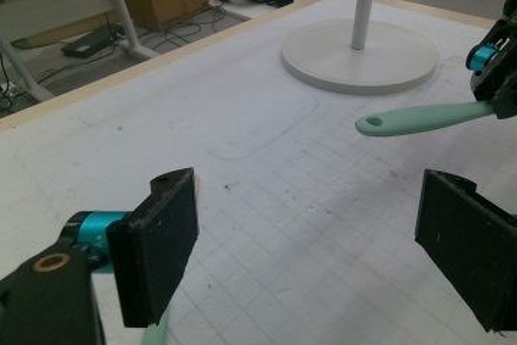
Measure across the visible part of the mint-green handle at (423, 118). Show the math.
Real size ≈ 1.2 cm
Endpoints: (422, 107), (425, 130)
Size in pixels = √((425 − 422)² + (130 − 107)²) = 23 px
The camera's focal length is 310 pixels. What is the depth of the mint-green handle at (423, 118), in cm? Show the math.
Distance = focal length × real size ÷ size in pixels = 310 × 1.2 ÷ 23 = 16.2 cm
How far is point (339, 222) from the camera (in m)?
0.24
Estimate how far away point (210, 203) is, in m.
0.26
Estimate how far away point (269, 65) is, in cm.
42.4
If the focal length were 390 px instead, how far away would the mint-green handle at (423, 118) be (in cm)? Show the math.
Distance = focal length × real size ÷ size in pixels = 390 × 1.2 ÷ 23 = 20.3 cm
